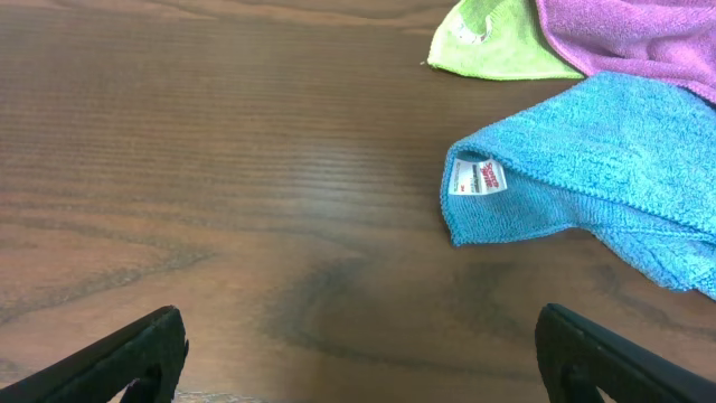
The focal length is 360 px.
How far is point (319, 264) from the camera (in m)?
0.19
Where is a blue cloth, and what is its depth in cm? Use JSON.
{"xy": [605, 152], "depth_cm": 19.6}
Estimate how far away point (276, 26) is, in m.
0.27
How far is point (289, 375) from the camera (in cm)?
16.4
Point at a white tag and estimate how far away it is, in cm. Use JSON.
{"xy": [476, 177], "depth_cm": 20.2}
